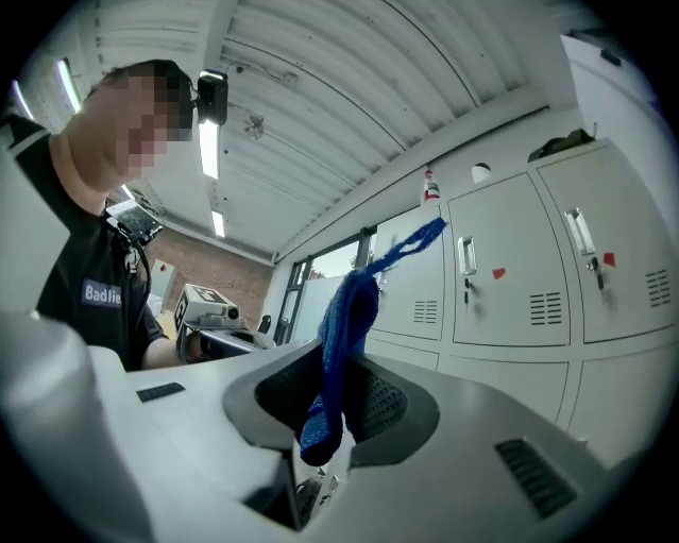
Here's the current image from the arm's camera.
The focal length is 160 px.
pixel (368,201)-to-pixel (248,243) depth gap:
240cm
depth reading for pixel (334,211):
207cm
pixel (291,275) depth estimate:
384cm
